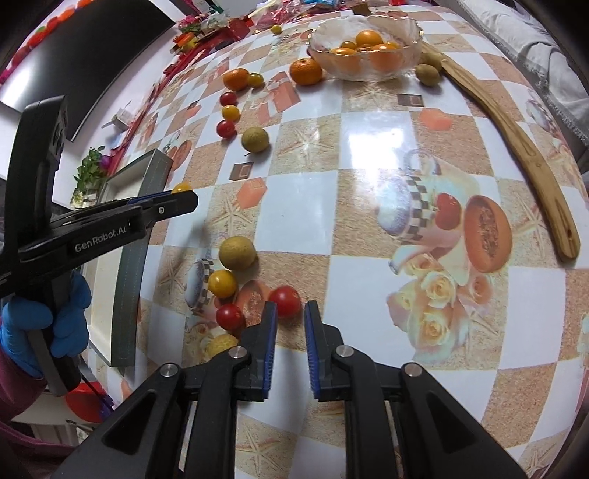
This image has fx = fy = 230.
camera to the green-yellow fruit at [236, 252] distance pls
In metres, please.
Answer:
0.155 metres.
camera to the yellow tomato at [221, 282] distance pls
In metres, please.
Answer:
0.162 metres.
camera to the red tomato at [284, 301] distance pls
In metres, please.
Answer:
0.135 metres.
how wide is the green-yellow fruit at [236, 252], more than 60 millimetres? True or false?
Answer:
False.
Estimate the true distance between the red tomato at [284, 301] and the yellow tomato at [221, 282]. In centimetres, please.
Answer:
5.4 centimetres.
